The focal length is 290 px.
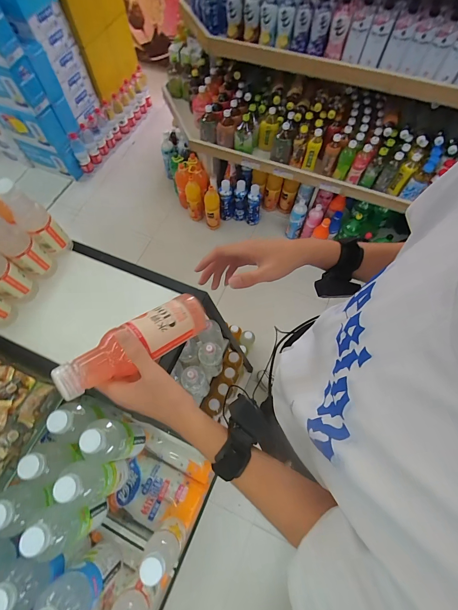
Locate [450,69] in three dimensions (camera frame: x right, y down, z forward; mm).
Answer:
(760, -813, 1046)

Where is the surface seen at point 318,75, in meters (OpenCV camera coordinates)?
(0.364, -0.949, 1.235)

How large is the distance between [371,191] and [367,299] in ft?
4.261

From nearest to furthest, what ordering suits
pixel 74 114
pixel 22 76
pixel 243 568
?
pixel 243 568 < pixel 22 76 < pixel 74 114

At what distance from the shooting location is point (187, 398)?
0.346 meters

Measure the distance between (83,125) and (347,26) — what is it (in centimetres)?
174.1

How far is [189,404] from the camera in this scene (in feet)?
1.139

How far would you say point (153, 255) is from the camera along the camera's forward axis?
6.051ft

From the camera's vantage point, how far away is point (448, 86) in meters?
1.086

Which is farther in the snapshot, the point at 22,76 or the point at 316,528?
the point at 22,76

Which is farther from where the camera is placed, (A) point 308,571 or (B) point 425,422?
(A) point 308,571

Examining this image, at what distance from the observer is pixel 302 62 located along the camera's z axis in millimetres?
1171

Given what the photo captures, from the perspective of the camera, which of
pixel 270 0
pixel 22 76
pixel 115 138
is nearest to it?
pixel 270 0

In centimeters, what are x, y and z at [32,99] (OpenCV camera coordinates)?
(-118.4, -124.0, 172.8)

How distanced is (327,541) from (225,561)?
146.7 cm

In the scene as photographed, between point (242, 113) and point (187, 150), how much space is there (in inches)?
20.26

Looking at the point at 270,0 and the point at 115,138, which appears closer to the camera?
the point at 270,0

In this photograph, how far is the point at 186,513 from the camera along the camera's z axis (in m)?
0.687

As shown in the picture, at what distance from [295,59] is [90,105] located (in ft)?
5.106

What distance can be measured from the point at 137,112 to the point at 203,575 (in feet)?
9.723

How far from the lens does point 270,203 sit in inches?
71.83

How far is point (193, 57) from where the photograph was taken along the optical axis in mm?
1497

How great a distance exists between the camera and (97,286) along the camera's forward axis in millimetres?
709
